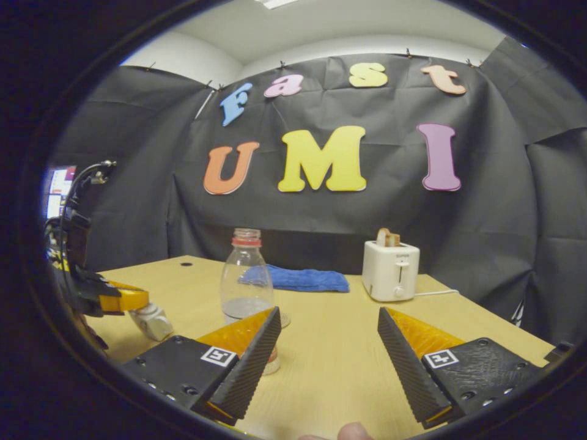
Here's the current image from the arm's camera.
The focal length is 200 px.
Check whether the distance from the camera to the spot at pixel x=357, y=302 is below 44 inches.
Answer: yes
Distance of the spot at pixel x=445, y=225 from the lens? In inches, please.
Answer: The spot at pixel x=445, y=225 sits 22.8 inches from the camera.
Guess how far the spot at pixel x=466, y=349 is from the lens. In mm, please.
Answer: In camera coordinates, the spot at pixel x=466, y=349 has a depth of 46 millimetres.
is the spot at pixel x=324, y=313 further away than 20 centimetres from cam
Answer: yes
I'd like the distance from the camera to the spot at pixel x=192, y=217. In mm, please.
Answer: The distance from the camera to the spot at pixel x=192, y=217 is 964 millimetres.
